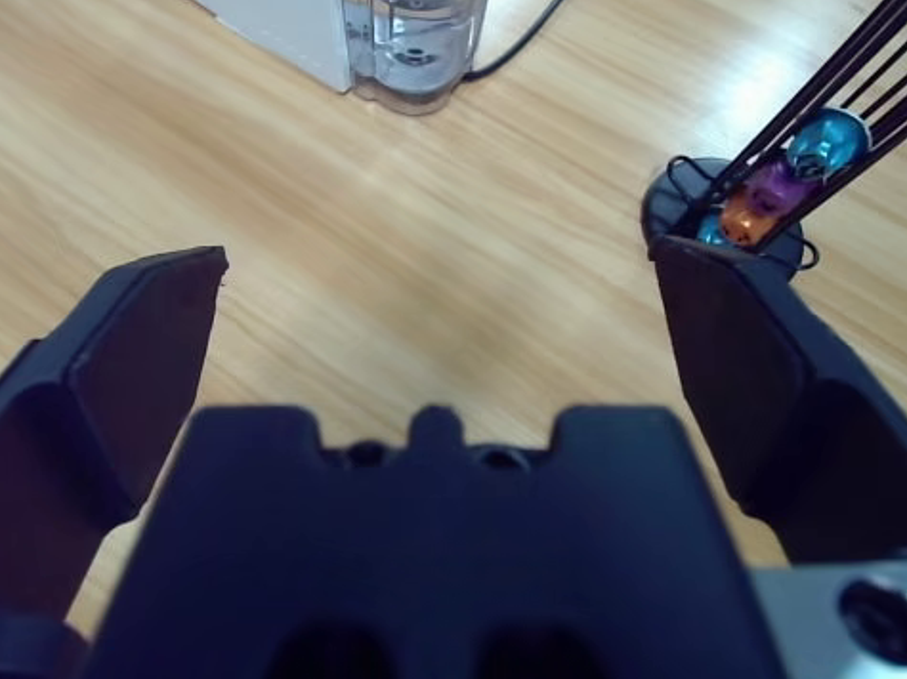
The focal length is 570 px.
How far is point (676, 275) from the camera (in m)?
0.108
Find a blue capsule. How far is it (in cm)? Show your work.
Pixel: (833, 140)
Edge pixels: (811, 118), (840, 168)
Size in the image = √((840 − 811)² + (168 − 118)²) = 58 px
True size ≈ 2.7 cm
Distance = focal length × true size ÷ size in the image = 570 × 2.7 ÷ 58 = 26.5 cm
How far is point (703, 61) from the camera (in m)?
0.458
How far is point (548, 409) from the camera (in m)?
0.347
